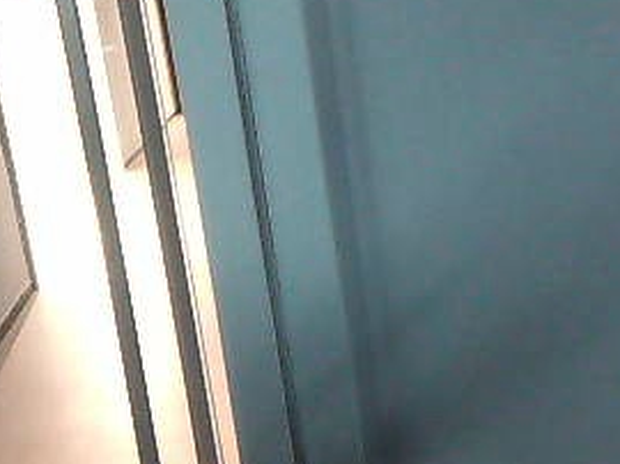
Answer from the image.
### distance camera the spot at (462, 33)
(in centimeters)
around 27.8 cm

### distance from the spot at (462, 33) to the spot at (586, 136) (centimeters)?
around 4.4 cm

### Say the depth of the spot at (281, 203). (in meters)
around 0.320 m

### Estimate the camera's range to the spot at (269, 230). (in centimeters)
around 32.5 cm

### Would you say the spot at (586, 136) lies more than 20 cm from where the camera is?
yes

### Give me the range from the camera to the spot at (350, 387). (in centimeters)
around 32.8 cm

